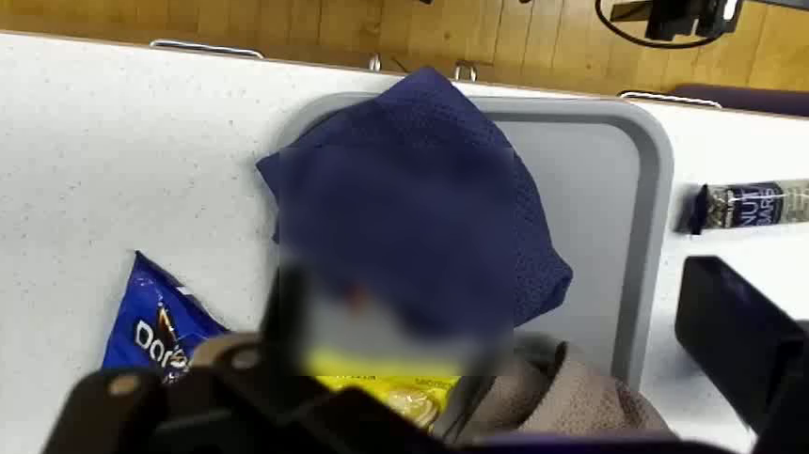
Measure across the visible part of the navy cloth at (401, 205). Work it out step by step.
Actual size ≈ 18.6 cm
Opposite edges: (350, 106), (467, 333)
Size in the image = √((467 − 350)² + (333 − 106)²) = 255 px
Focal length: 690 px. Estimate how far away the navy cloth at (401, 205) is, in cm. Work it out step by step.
Depth = focal length × actual size ÷ size in the image = 690 × 18.6 ÷ 255 = 50.3 cm
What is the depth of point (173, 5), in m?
1.330
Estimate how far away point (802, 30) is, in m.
1.409
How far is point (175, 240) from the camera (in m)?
0.544
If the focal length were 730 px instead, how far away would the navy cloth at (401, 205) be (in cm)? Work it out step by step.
Depth = focal length × actual size ÷ size in the image = 730 × 18.6 ÷ 255 = 53.2 cm
